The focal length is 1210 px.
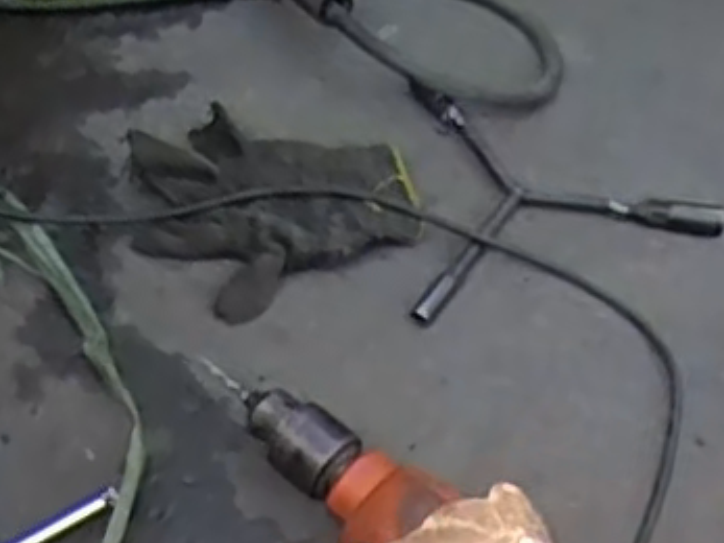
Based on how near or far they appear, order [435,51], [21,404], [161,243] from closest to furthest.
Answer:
[21,404] → [161,243] → [435,51]

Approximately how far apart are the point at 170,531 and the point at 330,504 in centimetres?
8.7

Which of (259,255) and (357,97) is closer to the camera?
(259,255)

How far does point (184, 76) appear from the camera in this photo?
0.82m

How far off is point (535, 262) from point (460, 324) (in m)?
0.07

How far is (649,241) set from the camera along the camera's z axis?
759 mm

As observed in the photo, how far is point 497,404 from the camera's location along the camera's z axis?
2.273 ft

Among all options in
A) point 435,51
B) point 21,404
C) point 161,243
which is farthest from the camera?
point 435,51

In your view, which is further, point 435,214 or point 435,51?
point 435,51

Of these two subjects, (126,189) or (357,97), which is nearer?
(126,189)

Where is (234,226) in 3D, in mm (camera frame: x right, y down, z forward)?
(-76, -27, 719)

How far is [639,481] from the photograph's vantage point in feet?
2.17

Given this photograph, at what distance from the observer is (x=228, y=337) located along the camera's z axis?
2.276 feet

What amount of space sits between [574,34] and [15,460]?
48.5 cm

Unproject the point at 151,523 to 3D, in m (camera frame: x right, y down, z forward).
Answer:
(-0.109, 0.130, 0.616)

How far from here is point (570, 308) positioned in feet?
2.41

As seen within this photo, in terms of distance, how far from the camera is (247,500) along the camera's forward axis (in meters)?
0.62

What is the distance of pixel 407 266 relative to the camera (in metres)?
0.73

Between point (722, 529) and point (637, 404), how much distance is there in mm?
82

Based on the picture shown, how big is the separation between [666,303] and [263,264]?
0.24 m

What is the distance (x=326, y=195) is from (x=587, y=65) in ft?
0.76

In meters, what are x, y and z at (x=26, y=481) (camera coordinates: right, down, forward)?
(-0.180, 0.112, 0.635)

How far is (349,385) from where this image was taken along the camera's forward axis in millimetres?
678
